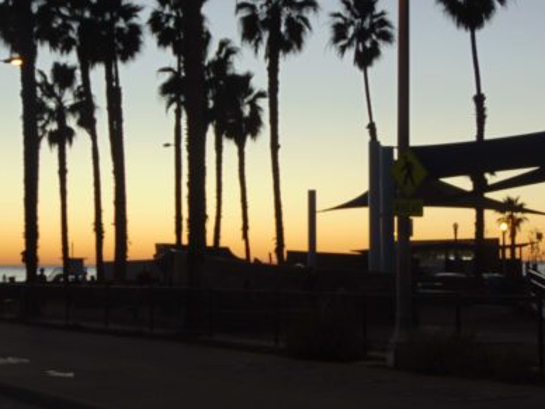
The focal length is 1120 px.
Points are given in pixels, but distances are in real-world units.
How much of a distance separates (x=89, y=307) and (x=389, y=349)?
14.0 meters

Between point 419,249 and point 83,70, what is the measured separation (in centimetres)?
3025

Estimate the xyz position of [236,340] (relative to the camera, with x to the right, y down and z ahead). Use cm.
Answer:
(-74, 280, 2307)

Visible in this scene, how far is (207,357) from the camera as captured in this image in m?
20.4

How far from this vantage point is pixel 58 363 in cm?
1949

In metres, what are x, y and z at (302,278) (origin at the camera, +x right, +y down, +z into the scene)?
(0.89, 2.20, 33.14)

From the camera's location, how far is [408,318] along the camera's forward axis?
17.5 meters

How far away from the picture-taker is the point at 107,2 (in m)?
46.6

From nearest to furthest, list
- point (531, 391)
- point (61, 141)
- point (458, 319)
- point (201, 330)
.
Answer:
point (531, 391), point (458, 319), point (201, 330), point (61, 141)

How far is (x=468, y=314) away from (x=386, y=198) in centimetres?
1384

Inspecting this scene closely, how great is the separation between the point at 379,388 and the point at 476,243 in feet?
112

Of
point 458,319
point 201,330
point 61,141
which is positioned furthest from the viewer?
point 61,141

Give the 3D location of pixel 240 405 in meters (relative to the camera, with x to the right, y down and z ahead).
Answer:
(-0.38, 2.41, 13.49)

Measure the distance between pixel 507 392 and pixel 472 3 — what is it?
3768 centimetres

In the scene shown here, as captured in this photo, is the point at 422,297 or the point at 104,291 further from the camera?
the point at 104,291

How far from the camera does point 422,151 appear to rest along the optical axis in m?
33.7

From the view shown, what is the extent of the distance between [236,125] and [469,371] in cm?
5124

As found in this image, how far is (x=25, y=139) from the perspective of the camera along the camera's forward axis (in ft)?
130

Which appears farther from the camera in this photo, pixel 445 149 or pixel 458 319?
pixel 445 149

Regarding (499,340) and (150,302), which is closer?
(499,340)

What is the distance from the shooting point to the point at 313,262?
144 ft

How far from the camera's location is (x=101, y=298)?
94.3ft

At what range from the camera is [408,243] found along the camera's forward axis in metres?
17.5
